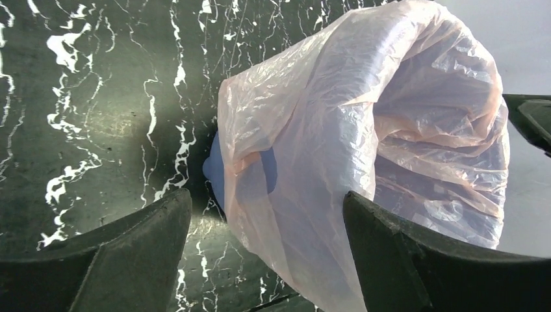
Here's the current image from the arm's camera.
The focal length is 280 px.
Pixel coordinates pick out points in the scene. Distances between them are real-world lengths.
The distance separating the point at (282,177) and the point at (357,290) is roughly 81 millimeters.
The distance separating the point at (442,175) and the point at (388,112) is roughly 90 millimeters.
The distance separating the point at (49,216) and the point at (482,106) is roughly 454 millimeters.
